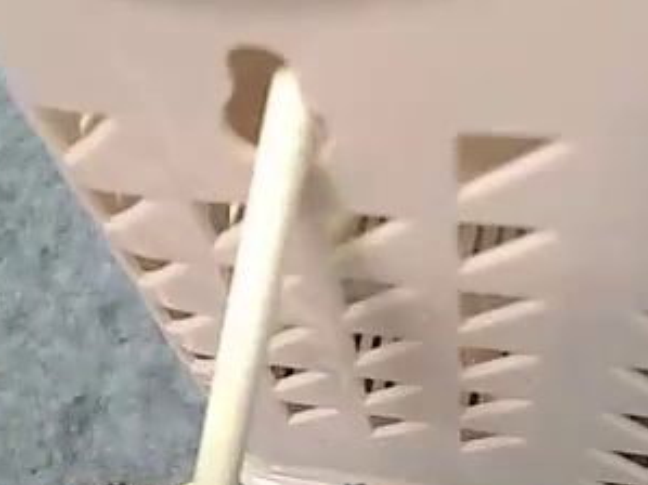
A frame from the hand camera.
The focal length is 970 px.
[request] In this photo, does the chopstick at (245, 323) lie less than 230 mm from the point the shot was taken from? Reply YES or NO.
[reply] YES
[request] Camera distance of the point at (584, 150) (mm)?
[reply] approximately 106 mm
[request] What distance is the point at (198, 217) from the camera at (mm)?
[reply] approximately 138 mm
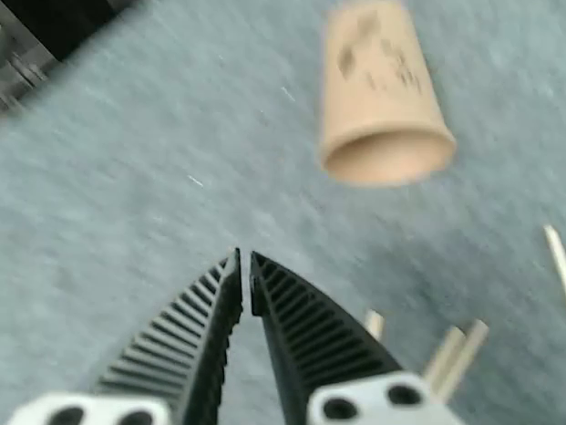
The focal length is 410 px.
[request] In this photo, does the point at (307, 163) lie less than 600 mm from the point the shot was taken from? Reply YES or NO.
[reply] YES
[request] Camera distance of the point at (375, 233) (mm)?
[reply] approximately 266 mm
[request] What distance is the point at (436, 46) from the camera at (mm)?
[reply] approximately 296 mm
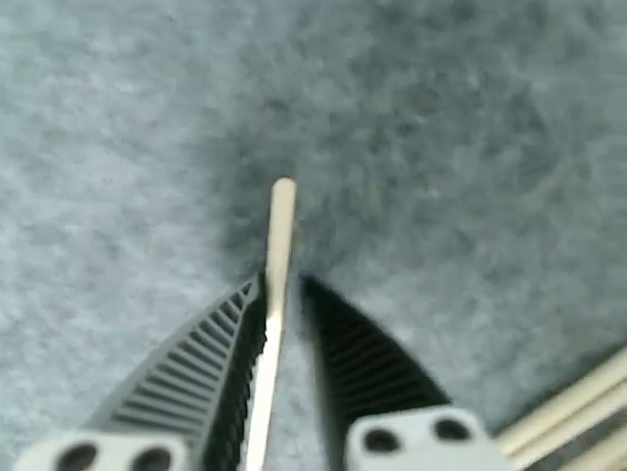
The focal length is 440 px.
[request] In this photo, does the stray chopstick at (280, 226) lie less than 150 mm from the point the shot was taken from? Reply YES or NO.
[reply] YES
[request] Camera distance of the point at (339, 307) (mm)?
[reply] approximately 111 mm
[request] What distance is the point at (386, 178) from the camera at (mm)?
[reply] approximately 110 mm
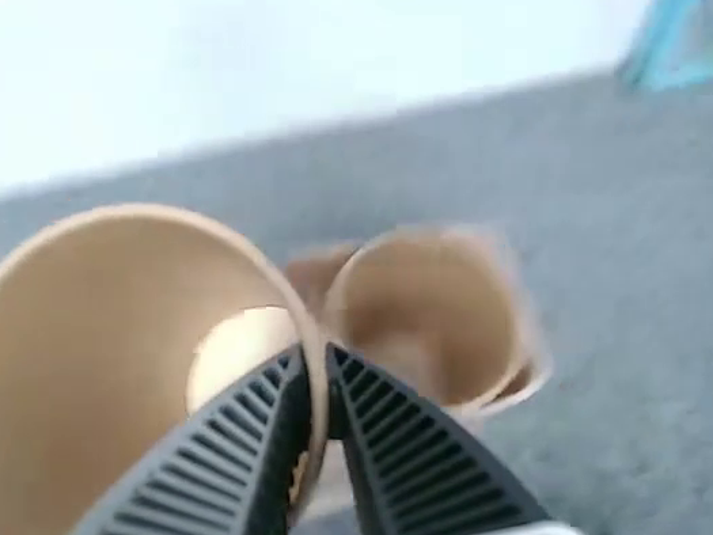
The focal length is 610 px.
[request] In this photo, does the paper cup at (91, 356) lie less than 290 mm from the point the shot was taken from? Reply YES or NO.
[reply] YES
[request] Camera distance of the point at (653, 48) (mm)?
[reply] approximately 511 mm
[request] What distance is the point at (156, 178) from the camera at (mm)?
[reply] approximately 437 mm
